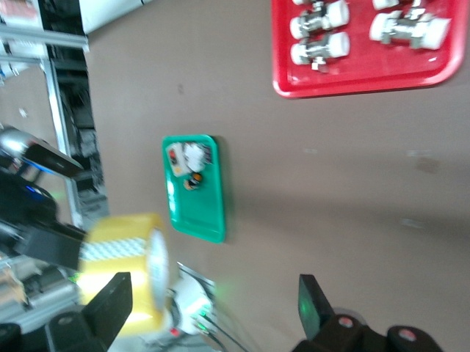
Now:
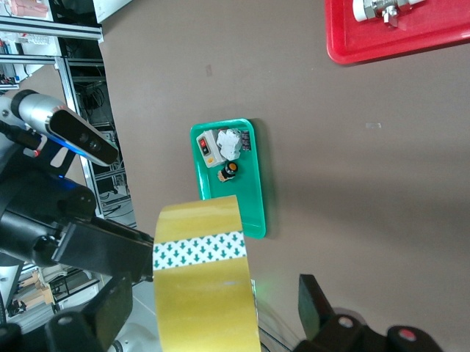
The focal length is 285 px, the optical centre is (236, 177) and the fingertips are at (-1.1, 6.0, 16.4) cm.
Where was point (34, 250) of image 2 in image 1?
[7, 246]
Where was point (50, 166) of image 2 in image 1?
[22, 179]
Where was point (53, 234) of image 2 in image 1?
[21, 235]
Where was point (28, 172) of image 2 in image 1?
[5, 184]
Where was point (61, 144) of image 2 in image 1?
[32, 165]
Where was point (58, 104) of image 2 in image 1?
[31, 137]
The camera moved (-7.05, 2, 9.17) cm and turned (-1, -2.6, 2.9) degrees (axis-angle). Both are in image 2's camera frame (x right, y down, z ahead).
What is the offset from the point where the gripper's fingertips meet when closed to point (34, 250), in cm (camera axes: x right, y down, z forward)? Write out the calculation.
Same point in image 1: (7, 246)
Lens distortion: small
Corrected for the turn = (7, 246) rotated by (1, 2.6, -2.9) degrees = (32, 249)
Disparity in x = 32 − 34 = -2 px, too small to triangulate
Estimated depth ≈ 19.5 cm
Right of the camera ≈ -14.1 cm
Down from the camera ≈ 5.1 cm
From the fingertips = (right, down, depth) − fingertips = (-14.1, 5.1, 19.5) − (-1.1, 6.0, 16.4) = (-13.0, -0.9, 3.1) cm
Is that point where the fingertips would close? no
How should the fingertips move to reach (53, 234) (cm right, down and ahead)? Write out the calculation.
Same point in image 1: (21, 235)
Lens distortion: small
Corrected for the turn = (21, 235) rotated by (1, 2.6, -2.9) degrees = (44, 238)
Disparity in x = 44 − 53 = -9 px, too small to triangulate
Estimated depth ≈ 19.5 cm
Right of the camera ≈ -12.7 cm
Down from the camera ≈ 4.0 cm
From the fingertips = (right, down, depth) − fingertips = (-12.7, 4.0, 19.5) − (-1.1, 6.0, 16.4) = (-11.6, -2.0, 3.1) cm
Is that point where the fingertips would close? no
